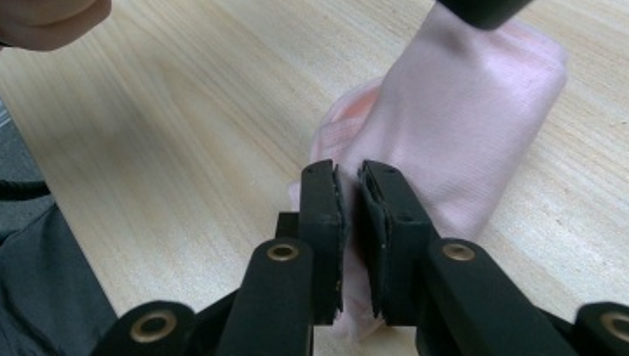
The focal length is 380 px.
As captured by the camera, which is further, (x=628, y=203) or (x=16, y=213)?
(x=16, y=213)

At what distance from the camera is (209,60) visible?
0.167m

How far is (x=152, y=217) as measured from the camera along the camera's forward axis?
0.463 ft

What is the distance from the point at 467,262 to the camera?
6.5cm

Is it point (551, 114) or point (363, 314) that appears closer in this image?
point (363, 314)

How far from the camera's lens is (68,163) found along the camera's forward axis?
0.521ft

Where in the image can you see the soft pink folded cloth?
[469, 119]

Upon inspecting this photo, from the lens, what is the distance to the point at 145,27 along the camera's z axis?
183mm

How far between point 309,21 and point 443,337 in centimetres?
14.1

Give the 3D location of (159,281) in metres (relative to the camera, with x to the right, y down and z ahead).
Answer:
(-0.054, 0.036, 0.131)

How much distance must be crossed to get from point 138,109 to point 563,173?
16.4 cm

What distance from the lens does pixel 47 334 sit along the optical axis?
22.0 centimetres

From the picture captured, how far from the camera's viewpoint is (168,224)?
0.139 metres

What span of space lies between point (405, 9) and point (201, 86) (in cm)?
9.2

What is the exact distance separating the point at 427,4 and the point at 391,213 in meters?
0.119

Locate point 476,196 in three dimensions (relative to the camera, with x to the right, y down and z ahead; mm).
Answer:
(38, 4, 88)

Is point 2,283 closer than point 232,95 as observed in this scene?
No

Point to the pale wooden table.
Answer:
(206,119)

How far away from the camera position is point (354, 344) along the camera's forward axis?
113 mm
